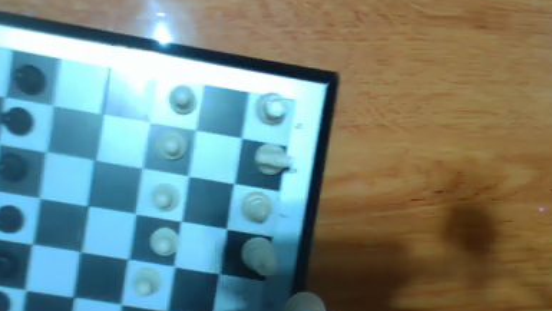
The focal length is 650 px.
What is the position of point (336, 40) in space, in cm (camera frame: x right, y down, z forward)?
(3.0, -5.8, 33.5)

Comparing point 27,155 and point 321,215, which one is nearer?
point 27,155

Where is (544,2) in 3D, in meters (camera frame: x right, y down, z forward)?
(0.135, -0.078, 0.349)

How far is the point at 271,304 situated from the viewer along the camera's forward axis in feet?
1.045

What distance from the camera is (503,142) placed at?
348mm

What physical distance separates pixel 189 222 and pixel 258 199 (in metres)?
0.035

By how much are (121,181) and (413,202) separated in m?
0.150

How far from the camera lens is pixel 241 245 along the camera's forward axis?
12.43 inches

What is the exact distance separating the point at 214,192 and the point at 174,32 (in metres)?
0.083

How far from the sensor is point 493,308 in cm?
34.9

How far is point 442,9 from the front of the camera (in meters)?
0.342

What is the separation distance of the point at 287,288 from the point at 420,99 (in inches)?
4.66

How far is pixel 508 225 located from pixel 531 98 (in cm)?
6.7

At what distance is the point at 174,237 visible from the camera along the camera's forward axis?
0.306m

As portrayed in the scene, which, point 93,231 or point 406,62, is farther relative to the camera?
point 406,62

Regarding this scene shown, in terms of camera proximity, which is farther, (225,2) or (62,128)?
(225,2)

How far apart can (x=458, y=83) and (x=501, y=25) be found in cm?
3.6

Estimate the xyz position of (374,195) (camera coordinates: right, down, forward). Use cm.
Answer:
(5.1, 2.1, 33.9)

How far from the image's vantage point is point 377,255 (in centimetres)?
34.0

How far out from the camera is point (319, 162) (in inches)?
12.67

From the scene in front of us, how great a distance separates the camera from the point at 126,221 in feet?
1.009
